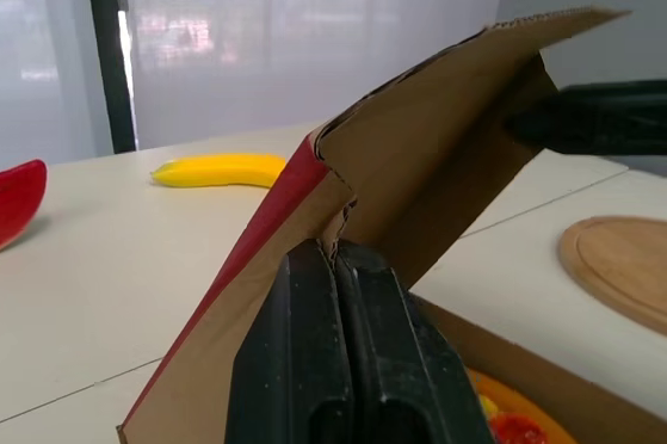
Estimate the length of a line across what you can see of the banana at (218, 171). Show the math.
Actual size: about 3.7 cm
Edge pixels: (218, 154), (218, 185)
Size in pixels = 185 - 154 = 31 px
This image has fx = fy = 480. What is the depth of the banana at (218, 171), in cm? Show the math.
Depth = focal length * actual size / size in pixels = 480 * 3.7 / 31 = 57.3 cm
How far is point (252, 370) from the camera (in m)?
0.06
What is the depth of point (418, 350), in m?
0.06
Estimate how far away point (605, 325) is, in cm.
34.6
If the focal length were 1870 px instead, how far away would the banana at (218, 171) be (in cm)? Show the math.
Depth = focal length * actual size / size in pixels = 1870 * 3.7 / 31 = 223.2 cm
